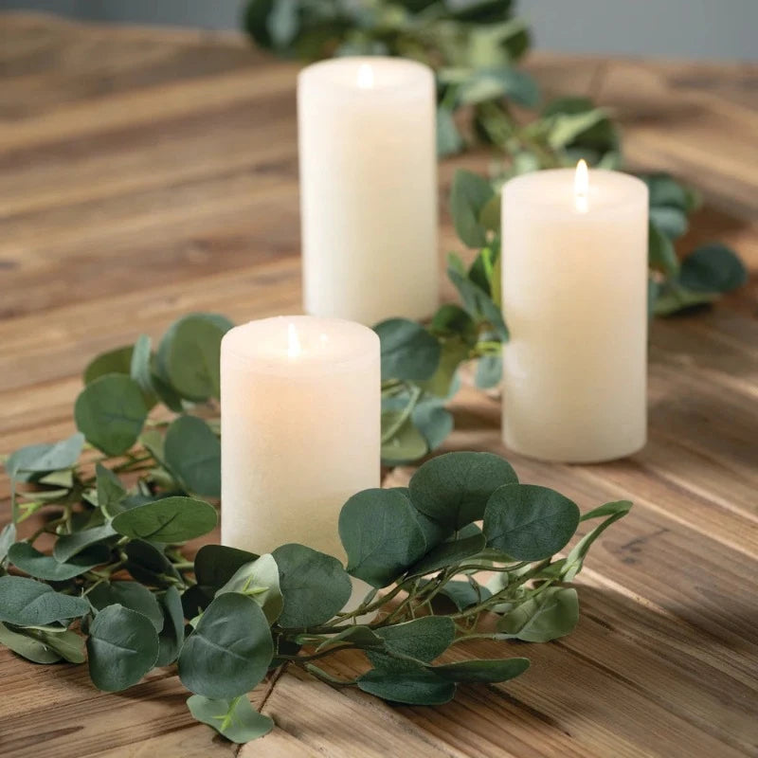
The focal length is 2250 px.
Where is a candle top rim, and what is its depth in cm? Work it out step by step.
Pixel: (300, 343)
Opposite edges: (221, 343), (378, 343)
Span in pixels = 378 − 221 = 157 px
Real span ≈ 7.3 cm
Distance = focal length × real span ÷ span in pixels = 2250 × 7.3 ÷ 157 = 104.6 cm
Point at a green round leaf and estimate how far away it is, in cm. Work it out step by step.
Pixel: (459, 486)
Opposite edges: (412, 501), (512, 467)
Span in pixels = √((512 − 412)² + (501 − 467)²) = 106 px
Real span ≈ 4.7 cm
Distance = focal length × real span ÷ span in pixels = 2250 × 4.7 ÷ 106 = 99.8 cm
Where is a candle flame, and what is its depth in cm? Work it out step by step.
Pixel: (581, 187)
Opposite edges: (581, 212), (582, 159)
Span in pixels = √((582 − 581)² + (212 − 159)²) = 53 px
Real span ≈ 2.8 cm
Distance = focal length × real span ÷ span in pixels = 2250 × 2.8 ÷ 53 = 118.9 cm
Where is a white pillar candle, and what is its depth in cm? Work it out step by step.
Pixel: (576, 315)
Opposite edges: (576, 460), (582, 162)
Span in pixels = √((582 − 576)² + (460 − 162)²) = 298 px
Real span ≈ 15.8 cm
Distance = focal length × real span ÷ span in pixels = 2250 × 15.8 ÷ 298 = 119.3 cm
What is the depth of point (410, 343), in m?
1.197
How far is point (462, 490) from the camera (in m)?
1.003
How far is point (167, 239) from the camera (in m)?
1.552
